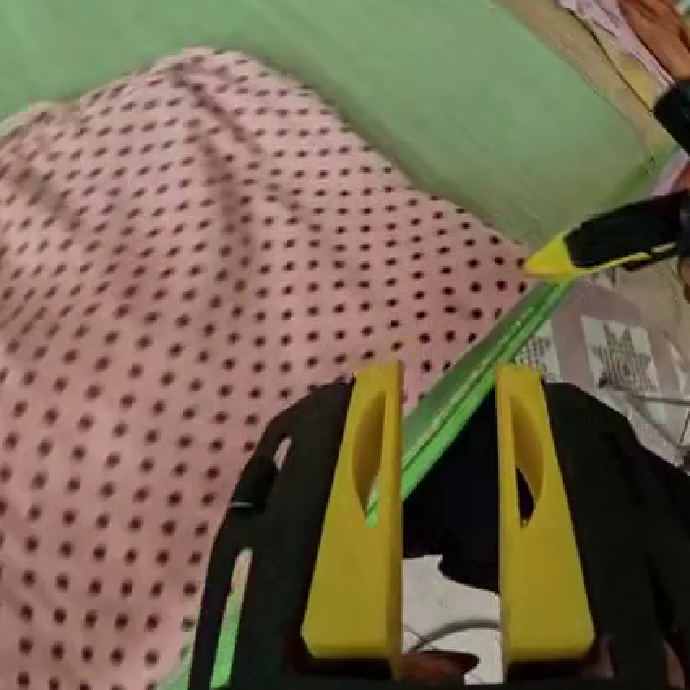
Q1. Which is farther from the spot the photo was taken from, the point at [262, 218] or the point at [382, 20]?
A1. the point at [382, 20]

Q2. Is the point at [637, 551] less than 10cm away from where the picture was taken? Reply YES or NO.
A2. YES

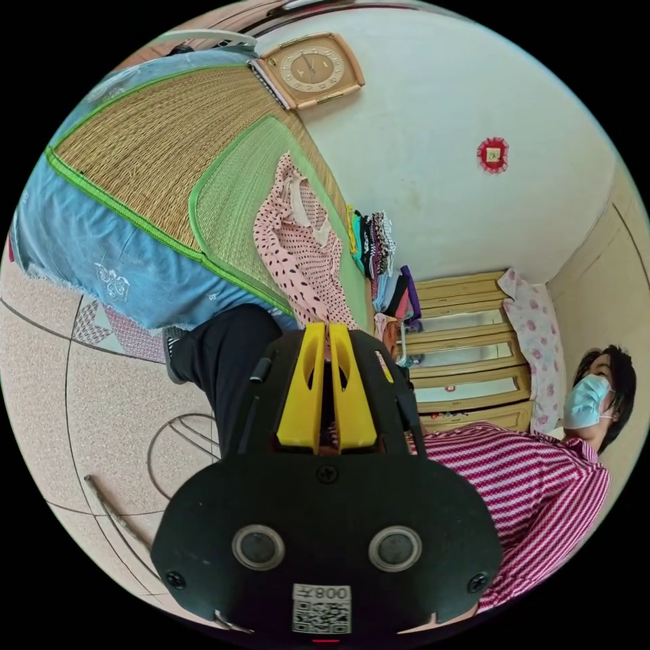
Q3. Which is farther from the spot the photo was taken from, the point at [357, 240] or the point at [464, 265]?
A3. the point at [464, 265]

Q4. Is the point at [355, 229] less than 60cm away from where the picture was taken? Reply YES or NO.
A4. NO

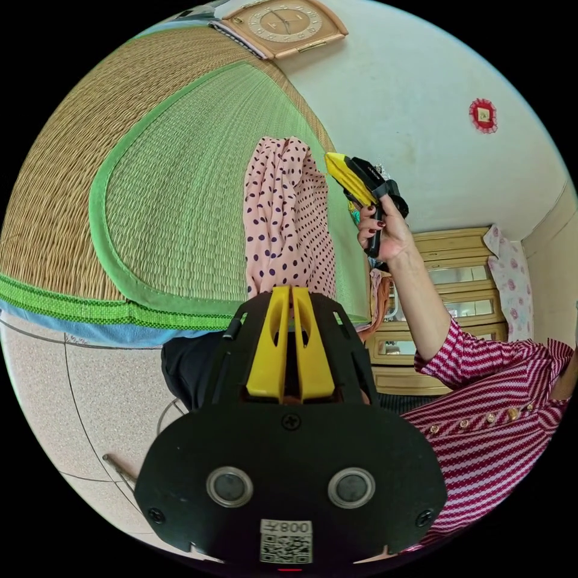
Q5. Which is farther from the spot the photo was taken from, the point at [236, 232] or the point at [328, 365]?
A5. the point at [236, 232]

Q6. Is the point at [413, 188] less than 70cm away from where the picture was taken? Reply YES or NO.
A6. NO

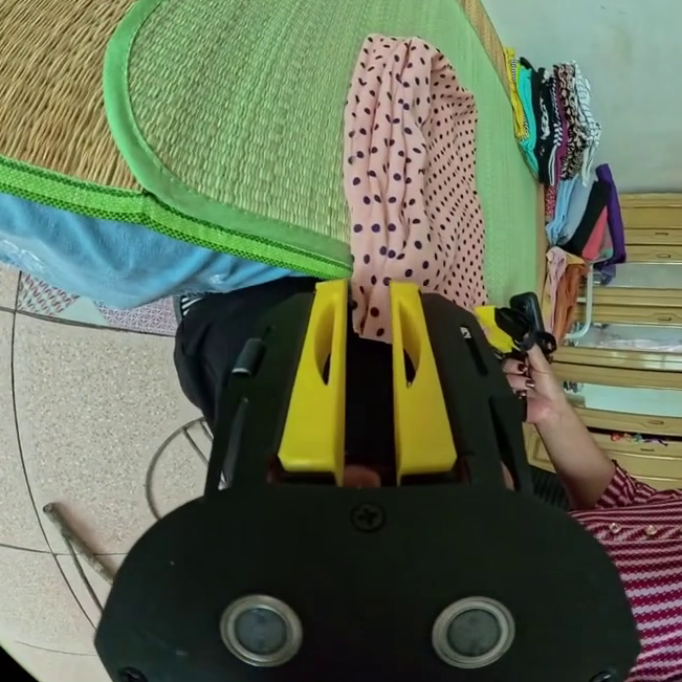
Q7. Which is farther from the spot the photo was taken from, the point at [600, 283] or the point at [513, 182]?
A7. the point at [600, 283]

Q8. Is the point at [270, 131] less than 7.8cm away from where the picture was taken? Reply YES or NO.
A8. NO

